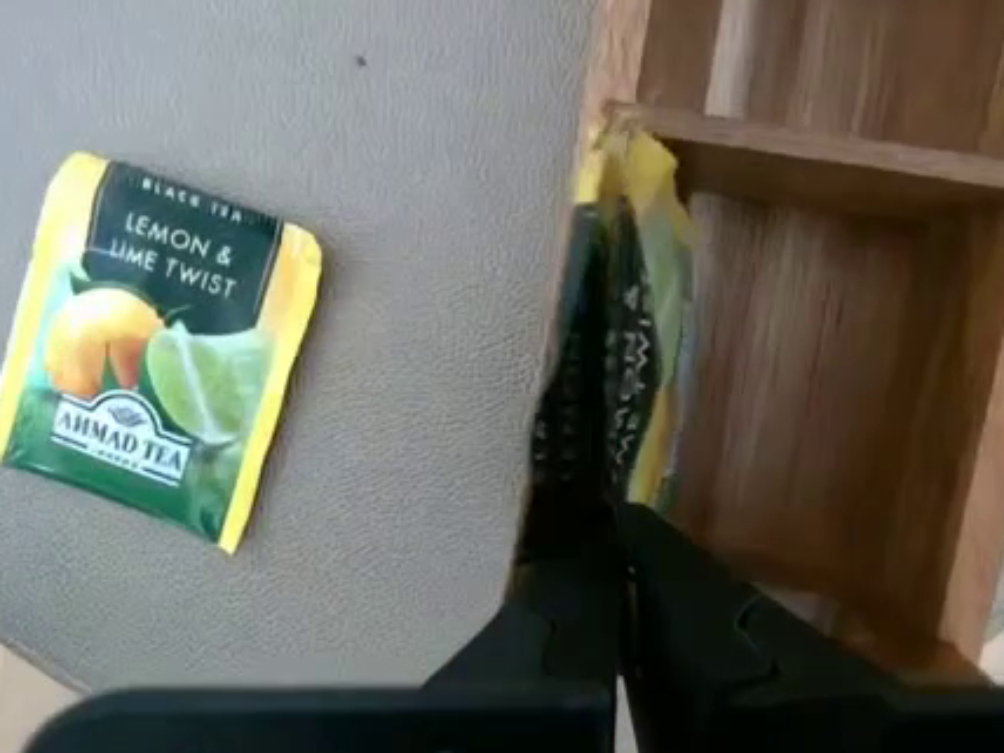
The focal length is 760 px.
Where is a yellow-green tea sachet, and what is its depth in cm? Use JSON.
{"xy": [170, 289], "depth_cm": 17.1}
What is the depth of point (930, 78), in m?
0.16
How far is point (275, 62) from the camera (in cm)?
17.0
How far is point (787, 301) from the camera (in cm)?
16.2
